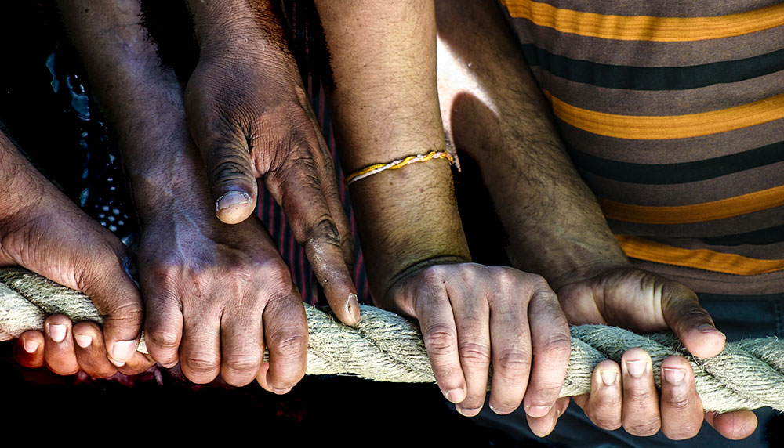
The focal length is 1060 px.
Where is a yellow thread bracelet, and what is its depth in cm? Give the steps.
Position in the image: (397, 165)
Edge pixels: (346, 177), (448, 153)
Size in the image = sqrt((448 - 346)^2 + (177 - 153)^2) = 105 px
True size ≈ 6.2 cm
Depth = focal length * true size / size in the image = 1060 * 6.2 / 105 = 62.6 cm
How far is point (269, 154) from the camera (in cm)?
52.7
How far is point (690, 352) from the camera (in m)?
0.523
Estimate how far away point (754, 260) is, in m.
0.687
